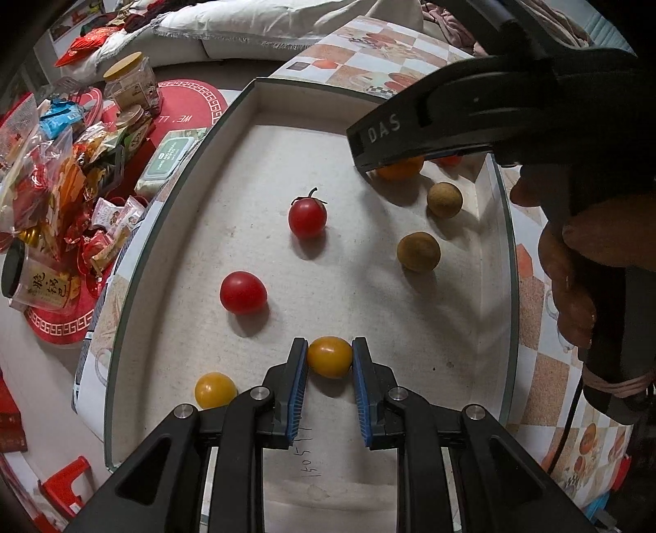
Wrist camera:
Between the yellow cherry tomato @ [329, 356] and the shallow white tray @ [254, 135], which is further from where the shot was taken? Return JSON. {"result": "shallow white tray"}
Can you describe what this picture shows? A black gripper reaches over a white tray holding small red, yellow and brown round fruits, while a hand holds another black gripping device on the right and a pile of packaged snacks sits on the left.
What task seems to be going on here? Picking up or sorting small fruits
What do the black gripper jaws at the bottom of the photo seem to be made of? They seem to be made of black plastic held together with metal screws.
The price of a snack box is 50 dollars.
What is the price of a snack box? A snack box costs 50 dollars.
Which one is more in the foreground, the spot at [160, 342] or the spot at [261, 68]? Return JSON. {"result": "spot at [160, 342]"}
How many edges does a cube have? A cube has 12 edges.
